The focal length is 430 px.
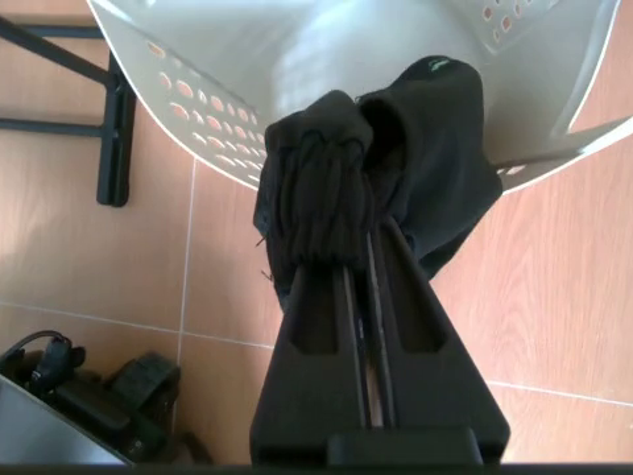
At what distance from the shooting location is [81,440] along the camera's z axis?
477mm

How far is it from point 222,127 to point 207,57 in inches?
3.77

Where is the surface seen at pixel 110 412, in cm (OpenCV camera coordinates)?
(-24.8, 21.1, 51.4)

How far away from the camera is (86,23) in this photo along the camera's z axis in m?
0.736

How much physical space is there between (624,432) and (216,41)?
2.537 ft

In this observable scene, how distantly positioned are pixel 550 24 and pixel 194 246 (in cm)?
57.7

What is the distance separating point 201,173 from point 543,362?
0.608 metres

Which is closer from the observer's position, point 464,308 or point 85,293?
point 464,308

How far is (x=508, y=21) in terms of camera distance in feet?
1.661

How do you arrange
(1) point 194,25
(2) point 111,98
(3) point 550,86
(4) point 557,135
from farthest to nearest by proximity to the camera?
1. (2) point 111,98
2. (1) point 194,25
3. (3) point 550,86
4. (4) point 557,135

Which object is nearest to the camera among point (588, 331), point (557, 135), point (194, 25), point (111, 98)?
point (557, 135)

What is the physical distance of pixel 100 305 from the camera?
758mm

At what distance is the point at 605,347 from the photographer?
2.003 ft

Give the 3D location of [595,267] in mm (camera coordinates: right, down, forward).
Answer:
(402, 43, 608)

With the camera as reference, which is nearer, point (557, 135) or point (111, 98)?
point (557, 135)

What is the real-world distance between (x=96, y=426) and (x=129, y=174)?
411 millimetres

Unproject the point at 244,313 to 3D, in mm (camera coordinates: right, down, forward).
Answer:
(-118, 125, 709)

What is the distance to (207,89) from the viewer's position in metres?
0.481

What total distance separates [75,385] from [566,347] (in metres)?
0.673

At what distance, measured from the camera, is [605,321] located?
0.609 m

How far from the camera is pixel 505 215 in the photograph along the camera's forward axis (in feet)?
2.060

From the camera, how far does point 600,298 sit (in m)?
0.609
